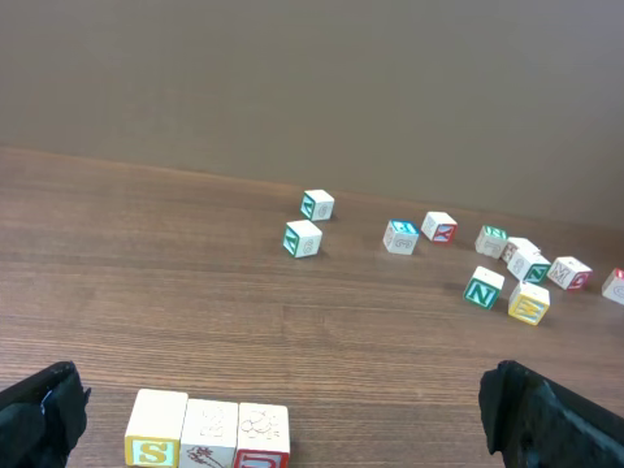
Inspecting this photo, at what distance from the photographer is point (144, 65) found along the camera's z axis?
517 mm

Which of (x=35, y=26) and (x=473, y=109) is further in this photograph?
(x=473, y=109)

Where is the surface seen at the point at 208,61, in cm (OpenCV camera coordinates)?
(-13.1, -21.8, 52.6)

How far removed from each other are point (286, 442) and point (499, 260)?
422 millimetres

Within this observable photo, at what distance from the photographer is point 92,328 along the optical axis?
31.0 cm

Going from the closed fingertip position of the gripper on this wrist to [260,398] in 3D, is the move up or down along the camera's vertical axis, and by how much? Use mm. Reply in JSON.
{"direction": "down", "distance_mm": 81}

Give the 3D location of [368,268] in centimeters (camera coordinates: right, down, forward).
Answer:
(6.2, 3.8, 47.3)

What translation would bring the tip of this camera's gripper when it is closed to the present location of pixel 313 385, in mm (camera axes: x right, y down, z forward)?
(7, 79, 219)

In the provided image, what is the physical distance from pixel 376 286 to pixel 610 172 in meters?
0.52

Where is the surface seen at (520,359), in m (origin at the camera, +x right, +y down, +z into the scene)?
(0.191, 0.115, 0.396)

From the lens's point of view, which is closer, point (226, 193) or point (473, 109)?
point (226, 193)

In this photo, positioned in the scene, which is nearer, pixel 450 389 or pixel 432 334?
pixel 450 389

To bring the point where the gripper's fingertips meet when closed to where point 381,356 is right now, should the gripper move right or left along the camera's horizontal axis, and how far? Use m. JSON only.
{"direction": "right", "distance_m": 0.064}

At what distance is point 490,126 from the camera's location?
2.071ft

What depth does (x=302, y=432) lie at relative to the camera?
10.96 inches

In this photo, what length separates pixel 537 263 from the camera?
51.5cm

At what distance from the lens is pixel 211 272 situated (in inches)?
15.90

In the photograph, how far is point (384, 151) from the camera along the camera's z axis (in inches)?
24.74

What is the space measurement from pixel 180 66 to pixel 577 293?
0.57 meters

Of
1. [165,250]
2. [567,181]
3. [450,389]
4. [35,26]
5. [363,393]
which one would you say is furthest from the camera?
[567,181]

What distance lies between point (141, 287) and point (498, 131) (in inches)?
21.46

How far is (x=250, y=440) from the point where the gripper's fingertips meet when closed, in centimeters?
16.3

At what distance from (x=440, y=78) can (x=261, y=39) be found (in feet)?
0.81

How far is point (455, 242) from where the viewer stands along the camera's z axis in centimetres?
57.9

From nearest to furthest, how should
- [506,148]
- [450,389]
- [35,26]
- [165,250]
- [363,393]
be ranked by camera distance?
1. [363,393]
2. [450,389]
3. [165,250]
4. [35,26]
5. [506,148]

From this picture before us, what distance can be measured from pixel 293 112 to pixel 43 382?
0.54 meters

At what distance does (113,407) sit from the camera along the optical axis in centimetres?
26.0
